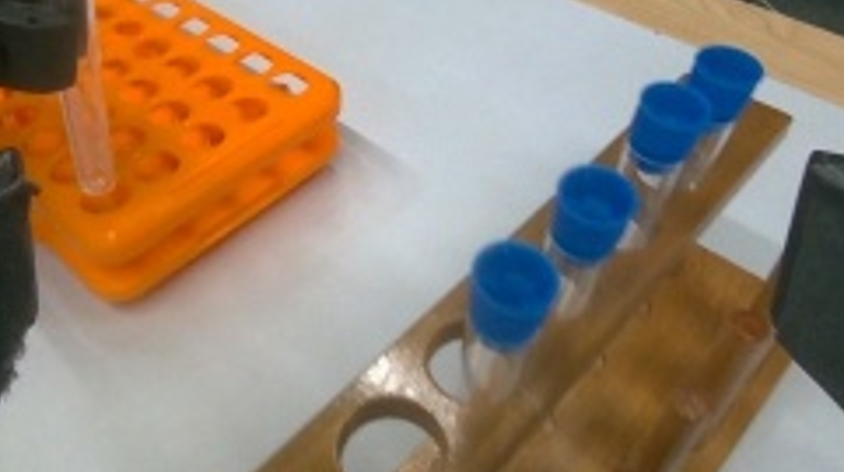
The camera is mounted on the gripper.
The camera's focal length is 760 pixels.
Q1. Tell me the actual length of the cap near (597, 201). Say it as you would aloud.
A1. two centimetres

Q2. What depth would a depth sensor at the camera report for the orange rack near (225, 110)? Say it as you would aloud.
A2. thirty-one centimetres

Q3. How far does the camera sit from the cap near (597, 201)? Say it as you would aloud.
A3. sixteen centimetres

